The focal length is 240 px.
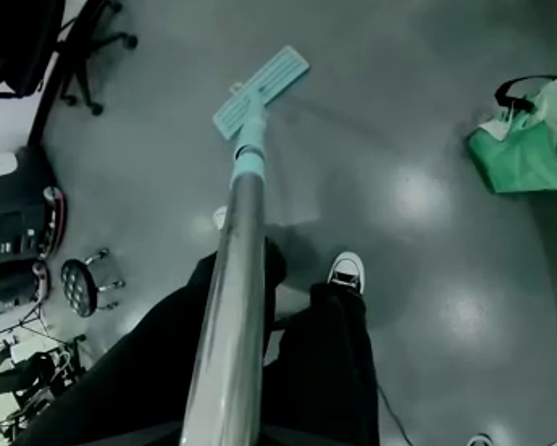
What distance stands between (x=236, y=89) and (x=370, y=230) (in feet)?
2.154

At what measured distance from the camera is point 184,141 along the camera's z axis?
960 mm

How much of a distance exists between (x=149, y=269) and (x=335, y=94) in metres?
1.050

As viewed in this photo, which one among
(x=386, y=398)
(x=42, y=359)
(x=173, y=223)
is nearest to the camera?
(x=386, y=398)

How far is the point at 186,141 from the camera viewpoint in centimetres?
95.7

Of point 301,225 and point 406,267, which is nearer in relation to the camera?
point 406,267

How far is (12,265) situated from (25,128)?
1.204 meters

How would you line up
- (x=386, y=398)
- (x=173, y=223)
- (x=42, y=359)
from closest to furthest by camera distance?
(x=386, y=398)
(x=173, y=223)
(x=42, y=359)

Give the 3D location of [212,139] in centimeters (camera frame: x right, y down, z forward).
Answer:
(-23.4, -32.0, 91.6)

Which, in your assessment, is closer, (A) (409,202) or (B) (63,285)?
(A) (409,202)

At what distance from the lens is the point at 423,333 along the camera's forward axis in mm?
677

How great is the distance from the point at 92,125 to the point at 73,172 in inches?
14.12

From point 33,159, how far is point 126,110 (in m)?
1.061

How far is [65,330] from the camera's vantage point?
1586 mm

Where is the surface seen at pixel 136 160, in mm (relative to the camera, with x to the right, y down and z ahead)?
(-649, -330, 1065)

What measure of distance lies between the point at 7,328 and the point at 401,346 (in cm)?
310.8

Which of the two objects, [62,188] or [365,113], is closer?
[365,113]

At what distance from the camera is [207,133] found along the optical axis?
0.923m

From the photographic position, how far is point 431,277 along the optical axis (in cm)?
67.8

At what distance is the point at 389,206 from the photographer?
72.4cm

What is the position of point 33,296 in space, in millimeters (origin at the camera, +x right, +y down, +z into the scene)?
(-2368, 559, 1559)

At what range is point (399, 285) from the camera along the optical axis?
0.709 m

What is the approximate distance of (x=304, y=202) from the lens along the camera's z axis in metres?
0.810
